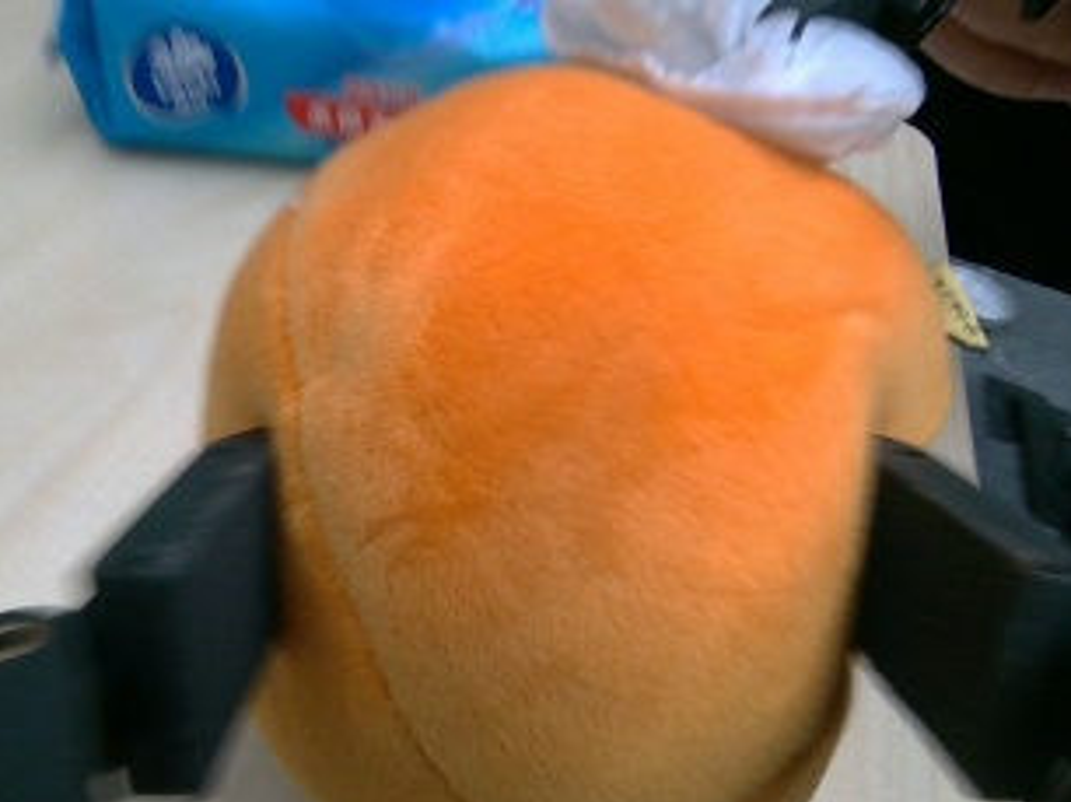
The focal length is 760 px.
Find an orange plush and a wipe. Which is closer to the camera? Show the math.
Orange plush: pixel (582, 341), depth: about 7.3 cm
Wipe: pixel (789, 75), depth: about 10.2 cm
Comparison: 7.3 < 10.2
Closer to the camera: orange plush
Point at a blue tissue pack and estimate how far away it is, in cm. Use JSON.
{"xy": [222, 78], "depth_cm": 23.6}
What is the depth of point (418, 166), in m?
0.081
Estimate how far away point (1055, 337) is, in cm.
145.2
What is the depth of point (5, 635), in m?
0.062
